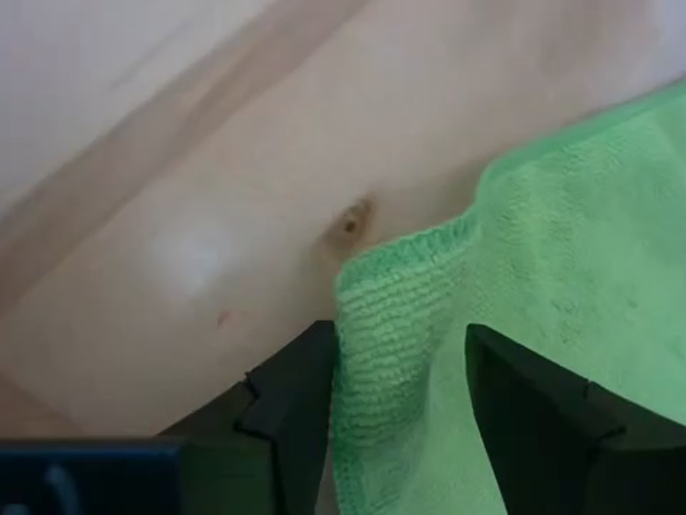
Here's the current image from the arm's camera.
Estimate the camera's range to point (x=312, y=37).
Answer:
about 9.2 cm
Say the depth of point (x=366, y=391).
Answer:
about 10.0 cm
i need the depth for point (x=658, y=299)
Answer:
about 15.8 cm
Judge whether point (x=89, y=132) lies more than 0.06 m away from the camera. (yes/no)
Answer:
yes
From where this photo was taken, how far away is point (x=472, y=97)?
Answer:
about 11.4 cm
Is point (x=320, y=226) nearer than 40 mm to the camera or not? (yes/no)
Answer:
no
